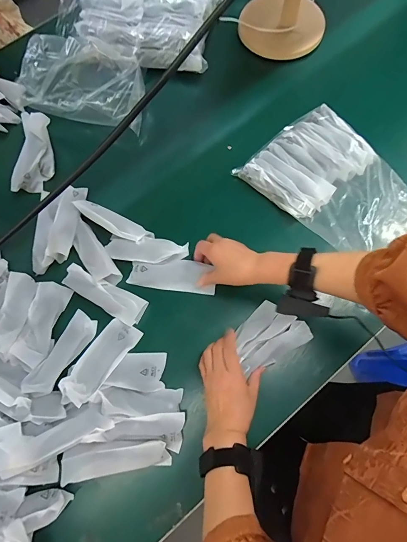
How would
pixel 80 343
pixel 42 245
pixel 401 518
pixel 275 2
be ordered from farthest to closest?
pixel 275 2
pixel 42 245
pixel 80 343
pixel 401 518

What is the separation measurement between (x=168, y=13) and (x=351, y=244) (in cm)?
60.9

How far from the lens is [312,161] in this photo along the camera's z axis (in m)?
0.612

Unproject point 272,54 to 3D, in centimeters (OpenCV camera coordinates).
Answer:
(15.2, -47.9, 72.4)

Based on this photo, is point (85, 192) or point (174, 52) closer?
point (85, 192)

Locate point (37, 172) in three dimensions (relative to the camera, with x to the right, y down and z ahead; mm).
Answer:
(-327, -193, 633)

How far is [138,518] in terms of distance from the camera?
1.522 feet

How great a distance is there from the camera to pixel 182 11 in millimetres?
686

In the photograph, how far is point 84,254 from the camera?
22.64 inches

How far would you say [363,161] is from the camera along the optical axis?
60.4cm

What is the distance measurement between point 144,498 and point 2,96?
80.8 centimetres

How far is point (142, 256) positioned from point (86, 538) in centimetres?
43.1

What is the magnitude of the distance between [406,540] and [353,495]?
0.174ft

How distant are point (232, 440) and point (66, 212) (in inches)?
18.29

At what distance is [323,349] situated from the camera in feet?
1.894

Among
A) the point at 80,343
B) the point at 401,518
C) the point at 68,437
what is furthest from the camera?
the point at 80,343

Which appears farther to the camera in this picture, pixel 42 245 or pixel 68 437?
pixel 42 245

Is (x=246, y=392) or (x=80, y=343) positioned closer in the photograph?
(x=246, y=392)

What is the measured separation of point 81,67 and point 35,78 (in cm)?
10.8

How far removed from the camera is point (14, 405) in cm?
44.5

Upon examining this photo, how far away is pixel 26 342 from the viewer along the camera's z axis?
50.6cm

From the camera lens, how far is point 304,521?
0.371m

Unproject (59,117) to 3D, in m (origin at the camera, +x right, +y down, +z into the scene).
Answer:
(-0.312, -0.331, 0.694)
